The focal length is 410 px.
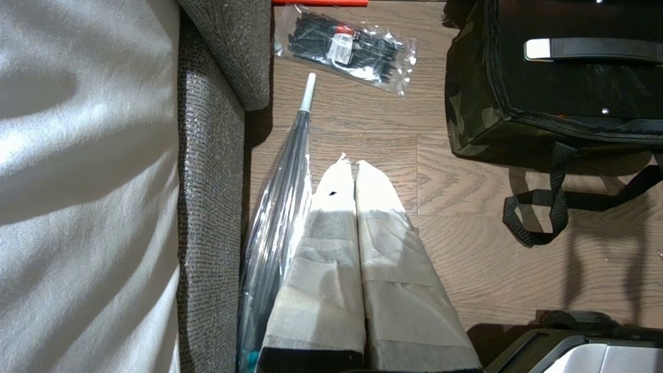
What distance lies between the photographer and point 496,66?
548 millimetres

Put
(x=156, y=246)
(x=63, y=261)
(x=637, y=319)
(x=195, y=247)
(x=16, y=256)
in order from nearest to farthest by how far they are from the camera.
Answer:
(x=16, y=256) → (x=63, y=261) → (x=156, y=246) → (x=195, y=247) → (x=637, y=319)

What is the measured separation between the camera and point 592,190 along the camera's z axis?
68.0 centimetres

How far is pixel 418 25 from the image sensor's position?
717 millimetres

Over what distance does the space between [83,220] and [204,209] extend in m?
0.177

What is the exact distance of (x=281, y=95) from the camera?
2.291ft

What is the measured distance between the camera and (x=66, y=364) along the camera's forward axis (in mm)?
182

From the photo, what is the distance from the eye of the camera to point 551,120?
0.535 meters

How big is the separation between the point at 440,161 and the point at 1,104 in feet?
2.035

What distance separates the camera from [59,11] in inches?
7.26

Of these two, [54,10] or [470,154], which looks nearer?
[54,10]

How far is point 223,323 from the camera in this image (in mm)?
449

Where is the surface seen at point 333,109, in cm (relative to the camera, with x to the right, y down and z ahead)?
(0.1, -13.1, 70.1)

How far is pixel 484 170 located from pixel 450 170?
55mm

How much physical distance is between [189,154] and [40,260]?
0.198 meters

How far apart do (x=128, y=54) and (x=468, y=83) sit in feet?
1.610

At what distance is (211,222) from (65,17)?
237mm

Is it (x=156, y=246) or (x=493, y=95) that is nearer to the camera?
(x=156, y=246)

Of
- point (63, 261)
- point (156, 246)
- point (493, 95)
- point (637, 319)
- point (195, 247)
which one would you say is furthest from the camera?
point (637, 319)

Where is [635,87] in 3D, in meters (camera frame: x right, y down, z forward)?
(0.395, -0.130, 0.553)

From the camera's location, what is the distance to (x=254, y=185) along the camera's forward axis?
2.230 ft

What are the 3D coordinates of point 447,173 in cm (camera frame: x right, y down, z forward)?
(18.9, -2.1, 68.8)

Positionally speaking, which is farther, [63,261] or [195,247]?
[195,247]
